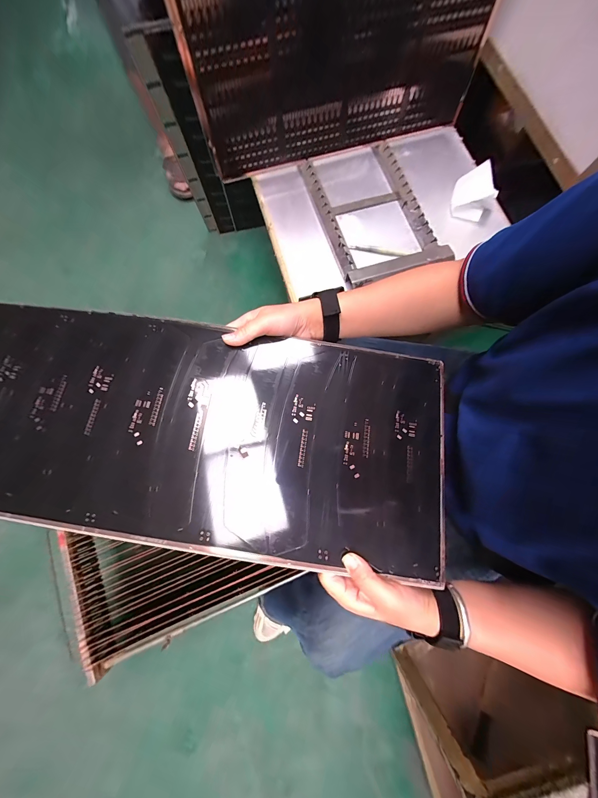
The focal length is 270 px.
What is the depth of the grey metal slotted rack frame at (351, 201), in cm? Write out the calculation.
Opposite edges: (349, 153), (400, 272)
True size ≈ 25.6 cm
Size in pixels = √((400 − 349)² + (272 − 153)²) = 129 px
Distance from the camera = focal length × true size ÷ size in pixels = 270 × 25.6 ÷ 129 = 53.6 cm
